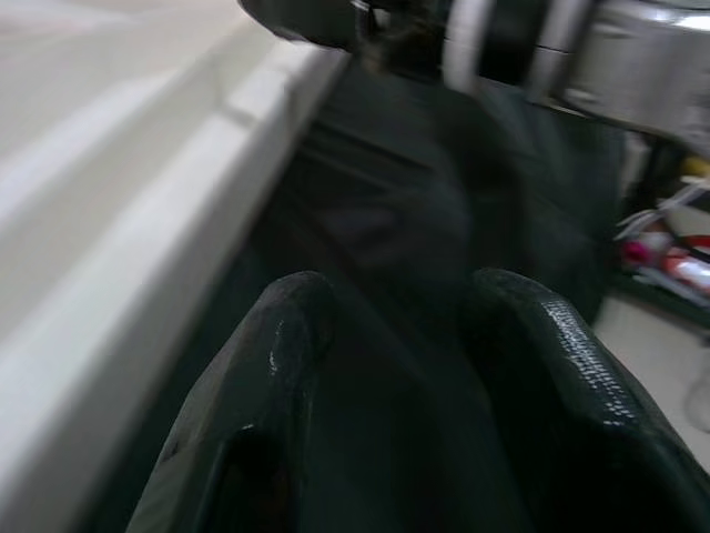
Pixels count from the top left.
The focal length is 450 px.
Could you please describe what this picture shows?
A blurry close view shows two dark gripper fingers in front of dark material, with a white ridged surface on the left, metallic machinery at the top and some colourful items on the right.
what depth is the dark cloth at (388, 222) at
21.3 cm
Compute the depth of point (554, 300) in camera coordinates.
7.3 cm
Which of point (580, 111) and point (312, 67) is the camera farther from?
point (312, 67)
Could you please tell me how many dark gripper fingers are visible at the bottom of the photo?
There are two dark gripper fingers.
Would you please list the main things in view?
Gripper fingers, white ridged surface, dark material, metallic machinery, small colourful items
